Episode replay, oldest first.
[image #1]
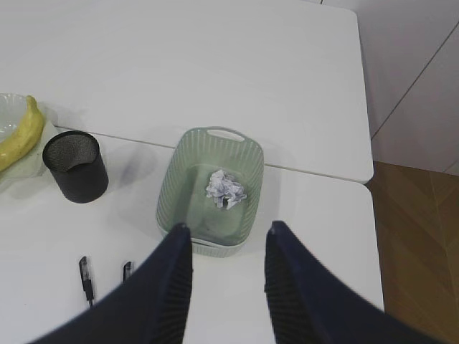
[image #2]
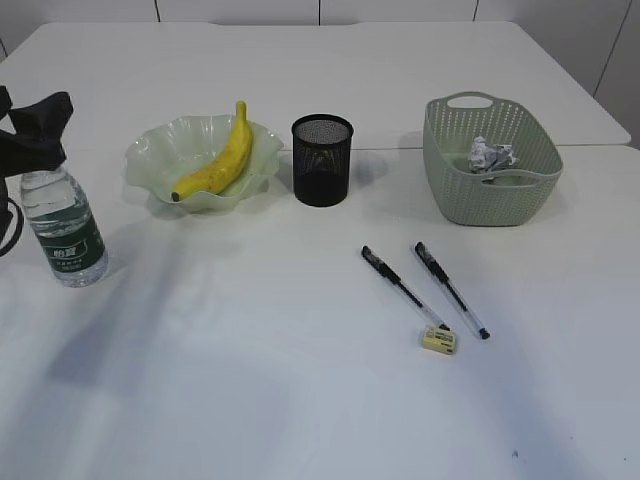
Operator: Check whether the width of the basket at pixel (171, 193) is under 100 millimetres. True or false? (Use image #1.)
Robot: false
